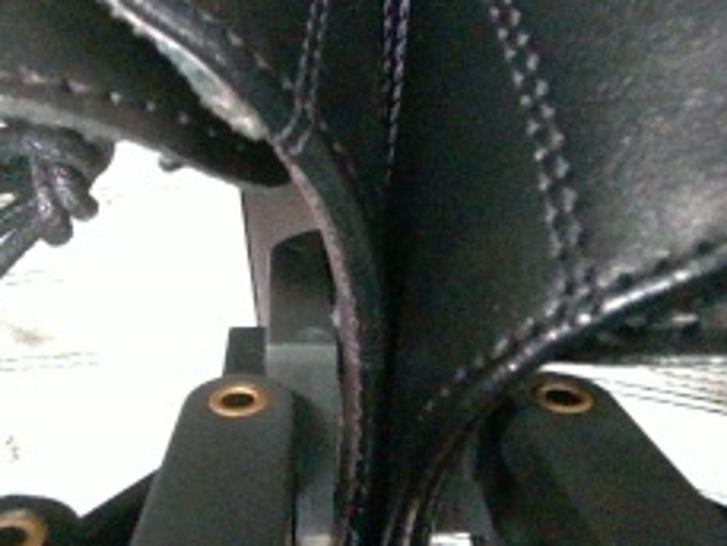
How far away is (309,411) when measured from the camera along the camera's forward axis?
0.265ft

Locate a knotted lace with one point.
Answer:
(30, 185)

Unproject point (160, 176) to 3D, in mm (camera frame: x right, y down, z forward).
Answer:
(-55, -26, 183)

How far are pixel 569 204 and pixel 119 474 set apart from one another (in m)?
0.18

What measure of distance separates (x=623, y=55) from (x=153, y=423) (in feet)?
0.56

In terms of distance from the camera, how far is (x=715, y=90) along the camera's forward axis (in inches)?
2.34

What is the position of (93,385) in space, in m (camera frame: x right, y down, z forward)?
(-0.080, 0.033, 0.199)

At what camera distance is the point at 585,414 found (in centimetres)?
7.4

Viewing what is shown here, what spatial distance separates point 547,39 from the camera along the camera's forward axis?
0.07m

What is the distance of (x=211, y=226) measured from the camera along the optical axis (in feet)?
0.60

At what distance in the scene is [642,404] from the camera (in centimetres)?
18.6

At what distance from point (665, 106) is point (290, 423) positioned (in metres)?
0.05

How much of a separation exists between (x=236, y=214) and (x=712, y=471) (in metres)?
0.14

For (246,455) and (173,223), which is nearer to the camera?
(246,455)

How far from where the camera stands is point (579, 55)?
0.219 ft

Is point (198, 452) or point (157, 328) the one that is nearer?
point (198, 452)

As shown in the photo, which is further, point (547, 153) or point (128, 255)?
point (128, 255)

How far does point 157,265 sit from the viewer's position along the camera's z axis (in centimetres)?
18.8
